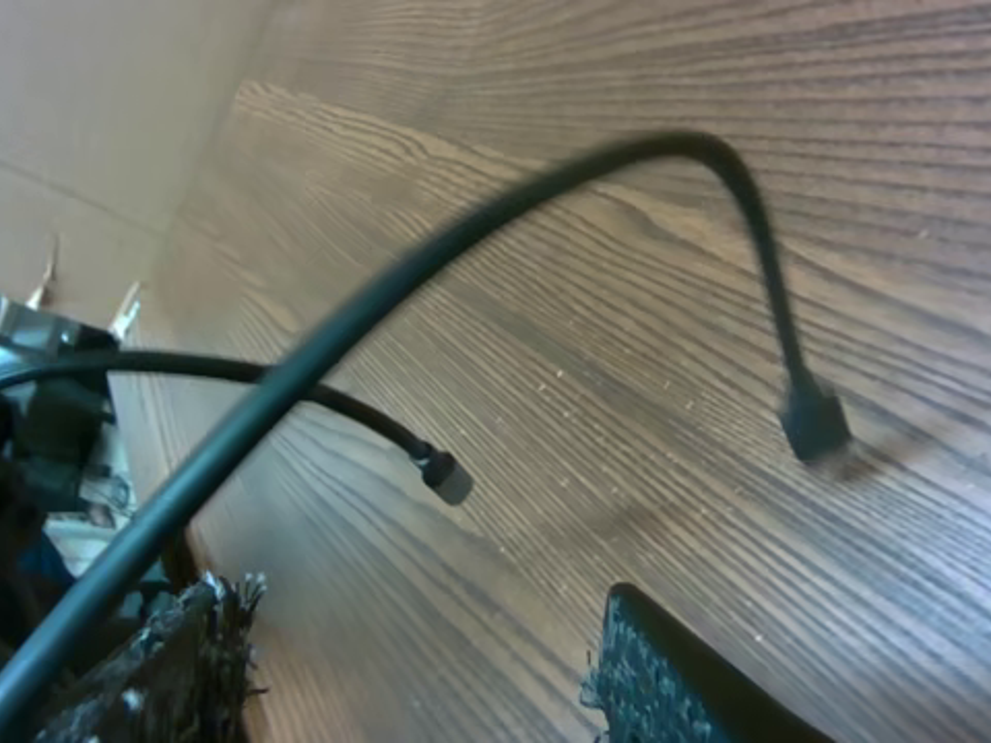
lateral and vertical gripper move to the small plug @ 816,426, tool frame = right: 11.9 cm, down: 3.1 cm
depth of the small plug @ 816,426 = 20.7 cm
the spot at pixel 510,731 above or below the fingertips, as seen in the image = below
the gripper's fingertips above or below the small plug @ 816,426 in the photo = below
